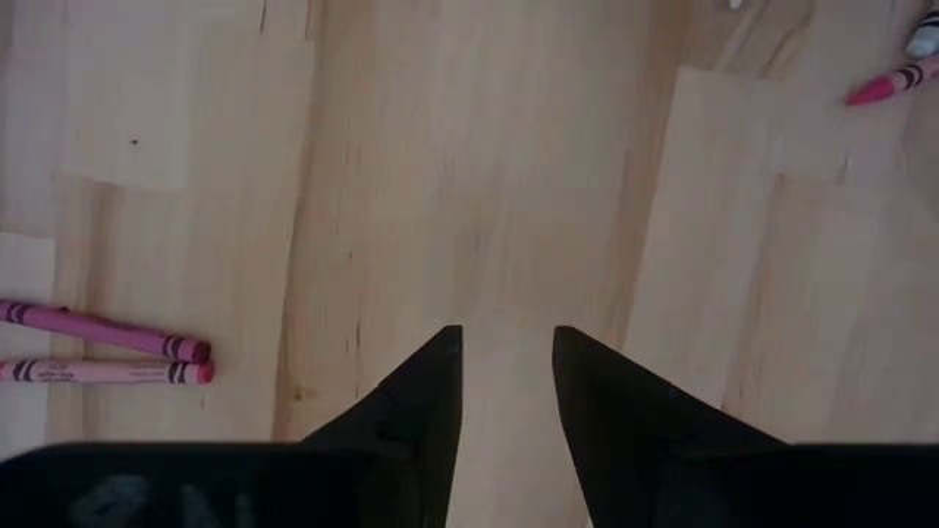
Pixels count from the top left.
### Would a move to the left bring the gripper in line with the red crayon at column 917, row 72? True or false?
False

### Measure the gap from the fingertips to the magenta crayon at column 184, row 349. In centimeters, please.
It's 14.7 cm.

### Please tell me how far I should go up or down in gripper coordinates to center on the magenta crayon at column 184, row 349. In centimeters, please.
It's 3.9 cm down.

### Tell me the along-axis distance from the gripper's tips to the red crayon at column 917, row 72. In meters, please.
I'd say 0.094 m.

